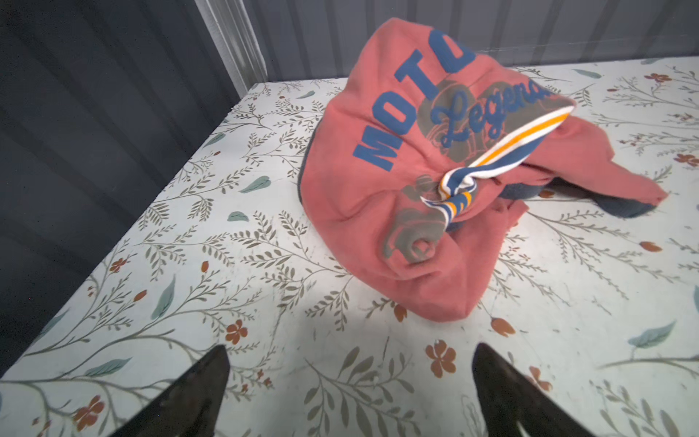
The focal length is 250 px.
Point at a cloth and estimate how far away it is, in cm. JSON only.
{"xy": [387, 149], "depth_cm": 15.6}
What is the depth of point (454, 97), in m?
0.143
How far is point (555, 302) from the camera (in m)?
0.144
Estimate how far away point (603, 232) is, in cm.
16.4
